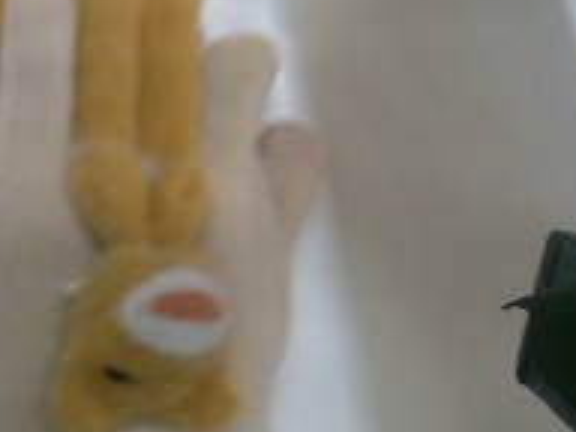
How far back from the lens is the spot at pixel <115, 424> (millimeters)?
About 129 mm
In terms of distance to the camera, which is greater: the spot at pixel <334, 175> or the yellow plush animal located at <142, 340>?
The spot at pixel <334, 175>
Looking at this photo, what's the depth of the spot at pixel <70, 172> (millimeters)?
About 137 mm
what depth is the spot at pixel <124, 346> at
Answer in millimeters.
About 129 mm
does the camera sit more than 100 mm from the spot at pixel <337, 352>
Yep
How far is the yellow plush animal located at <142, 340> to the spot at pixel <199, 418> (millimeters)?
About 22 mm
